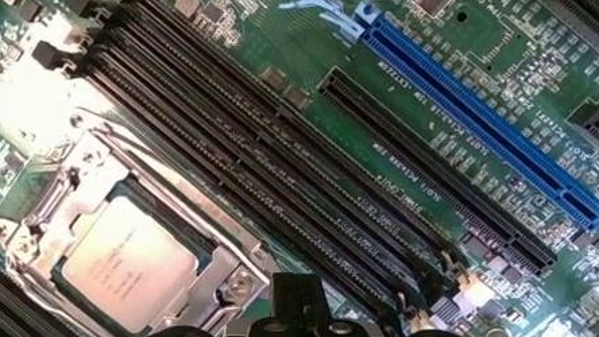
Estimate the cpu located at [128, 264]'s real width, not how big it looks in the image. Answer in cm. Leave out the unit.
3.8
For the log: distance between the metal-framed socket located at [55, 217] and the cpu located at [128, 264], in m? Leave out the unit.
0.032
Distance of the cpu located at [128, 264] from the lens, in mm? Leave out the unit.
190
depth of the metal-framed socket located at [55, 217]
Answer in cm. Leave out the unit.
19.4
